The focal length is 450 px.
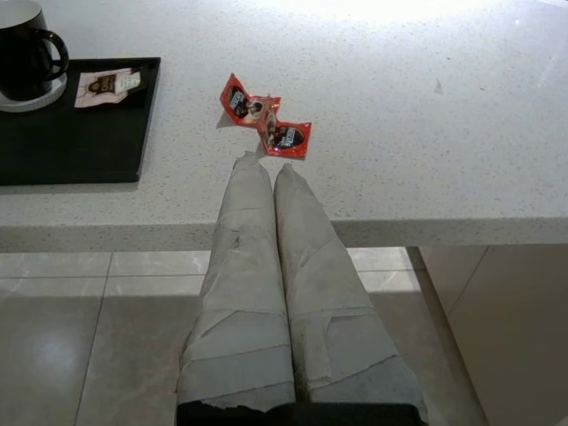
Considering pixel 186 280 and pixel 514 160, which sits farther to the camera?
pixel 186 280

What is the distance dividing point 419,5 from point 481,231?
0.500 metres

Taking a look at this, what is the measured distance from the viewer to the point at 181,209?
0.407 meters

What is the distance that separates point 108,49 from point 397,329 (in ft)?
3.803

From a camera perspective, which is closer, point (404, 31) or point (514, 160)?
point (514, 160)

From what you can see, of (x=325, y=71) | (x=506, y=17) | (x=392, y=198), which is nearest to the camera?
(x=392, y=198)

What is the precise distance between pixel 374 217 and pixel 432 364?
3.610 ft

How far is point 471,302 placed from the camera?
126.8cm

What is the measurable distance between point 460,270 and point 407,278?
25.2 cm

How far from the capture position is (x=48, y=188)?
418 millimetres

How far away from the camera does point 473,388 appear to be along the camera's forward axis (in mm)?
1331

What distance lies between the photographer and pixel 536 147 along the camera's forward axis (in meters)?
0.508

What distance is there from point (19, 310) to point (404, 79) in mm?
1304

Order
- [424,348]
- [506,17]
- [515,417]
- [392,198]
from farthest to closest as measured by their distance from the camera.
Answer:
[424,348]
[515,417]
[506,17]
[392,198]

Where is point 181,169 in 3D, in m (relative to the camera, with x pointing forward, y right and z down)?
(0.448, -0.104, -0.044)

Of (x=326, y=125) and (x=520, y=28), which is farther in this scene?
(x=520, y=28)

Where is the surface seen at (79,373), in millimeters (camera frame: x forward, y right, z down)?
(1216, -578, 455)

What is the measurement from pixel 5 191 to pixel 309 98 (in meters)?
0.351

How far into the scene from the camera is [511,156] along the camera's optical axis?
496 millimetres

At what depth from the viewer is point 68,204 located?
15.91 inches

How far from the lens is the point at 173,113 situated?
0.517 metres

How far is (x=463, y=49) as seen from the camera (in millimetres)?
665

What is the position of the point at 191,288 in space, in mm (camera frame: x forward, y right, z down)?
(1429, -300, 243)
